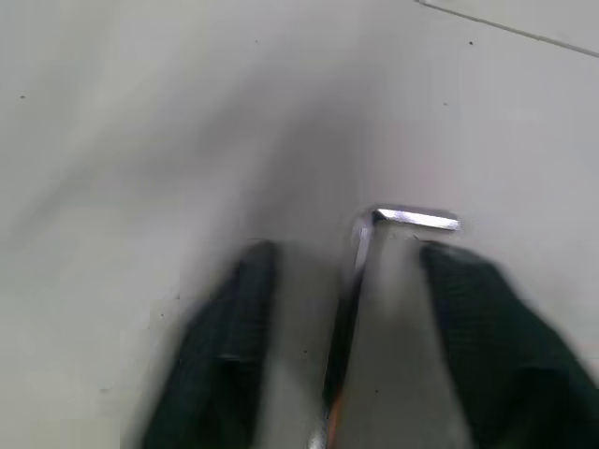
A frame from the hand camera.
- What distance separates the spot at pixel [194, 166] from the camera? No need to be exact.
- 0.11 m.
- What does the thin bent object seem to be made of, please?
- Shiny metal
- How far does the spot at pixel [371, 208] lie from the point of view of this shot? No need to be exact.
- 0.11 m.
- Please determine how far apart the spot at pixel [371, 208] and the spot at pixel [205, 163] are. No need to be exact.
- 0.05 m.
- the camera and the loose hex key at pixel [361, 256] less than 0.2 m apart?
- Yes.
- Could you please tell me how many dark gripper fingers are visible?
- Two
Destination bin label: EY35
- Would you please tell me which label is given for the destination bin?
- EY35
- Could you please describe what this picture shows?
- A shiny, thin L-shaped tool that looks like a hex key lies on a pale, speckled surface between two dark, blurry gripper fingers.
